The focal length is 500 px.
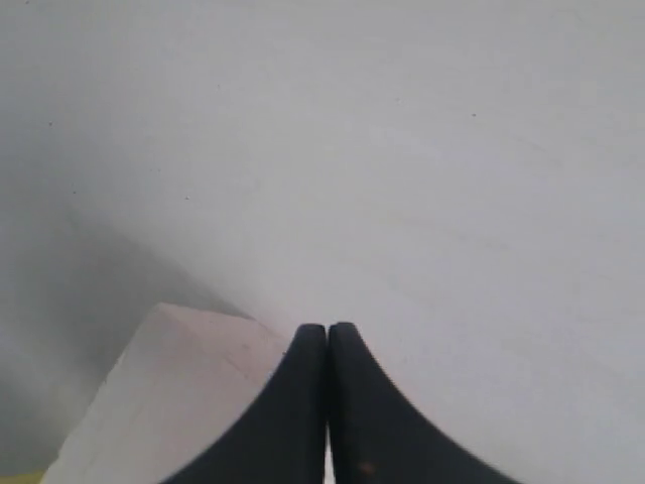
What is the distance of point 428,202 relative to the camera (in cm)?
23.4

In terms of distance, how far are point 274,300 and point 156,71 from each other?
17.7 centimetres

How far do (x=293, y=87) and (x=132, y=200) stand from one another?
118mm

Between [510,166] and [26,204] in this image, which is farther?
[26,204]

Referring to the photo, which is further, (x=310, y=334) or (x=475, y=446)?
(x=475, y=446)

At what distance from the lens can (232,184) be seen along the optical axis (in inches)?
10.95

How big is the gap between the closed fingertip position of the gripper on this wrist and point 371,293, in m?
0.114

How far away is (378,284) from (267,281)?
0.191 feet

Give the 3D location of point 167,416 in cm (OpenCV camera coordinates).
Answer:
(-5.0, 6.3, 16.4)

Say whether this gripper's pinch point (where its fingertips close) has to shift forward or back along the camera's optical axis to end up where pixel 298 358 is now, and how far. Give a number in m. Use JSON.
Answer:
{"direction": "back", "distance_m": 0.023}

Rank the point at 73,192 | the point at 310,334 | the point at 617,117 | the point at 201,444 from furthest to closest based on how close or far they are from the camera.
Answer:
1. the point at 73,192
2. the point at 617,117
3. the point at 201,444
4. the point at 310,334

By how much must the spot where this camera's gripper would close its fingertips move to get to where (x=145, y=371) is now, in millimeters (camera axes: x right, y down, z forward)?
(-62, 17, 51)

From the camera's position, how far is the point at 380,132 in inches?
9.95

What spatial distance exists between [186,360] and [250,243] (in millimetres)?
102

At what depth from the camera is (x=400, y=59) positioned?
0.853 feet

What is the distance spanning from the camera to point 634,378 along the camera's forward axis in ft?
0.613

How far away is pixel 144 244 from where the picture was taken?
289 millimetres

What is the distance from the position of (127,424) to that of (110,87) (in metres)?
0.243

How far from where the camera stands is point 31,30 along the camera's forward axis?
38.5 centimetres

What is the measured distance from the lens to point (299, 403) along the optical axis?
0.081 m

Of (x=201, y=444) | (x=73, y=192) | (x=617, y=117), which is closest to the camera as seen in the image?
(x=201, y=444)

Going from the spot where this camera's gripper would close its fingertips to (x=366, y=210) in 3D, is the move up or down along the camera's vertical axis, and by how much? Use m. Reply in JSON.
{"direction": "up", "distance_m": 0.040}

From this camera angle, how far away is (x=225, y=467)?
0.209ft

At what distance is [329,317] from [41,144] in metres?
0.244

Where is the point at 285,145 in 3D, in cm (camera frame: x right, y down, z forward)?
(-1.9, -4.2, 27.2)

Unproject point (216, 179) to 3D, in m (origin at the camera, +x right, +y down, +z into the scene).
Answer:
(-0.060, -0.025, 0.283)

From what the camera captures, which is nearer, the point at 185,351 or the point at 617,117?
the point at 185,351
